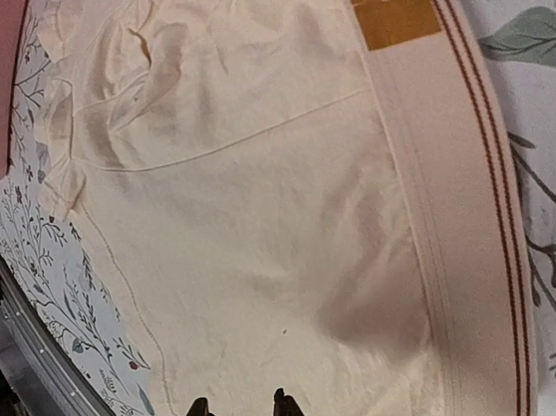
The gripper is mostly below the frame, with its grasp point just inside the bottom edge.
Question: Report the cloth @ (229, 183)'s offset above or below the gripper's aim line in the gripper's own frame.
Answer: 4.9 centimetres up.

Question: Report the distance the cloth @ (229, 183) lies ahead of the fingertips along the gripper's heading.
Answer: 7.0 centimetres.

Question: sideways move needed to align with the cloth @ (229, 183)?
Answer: 0.5 centimetres to the left.

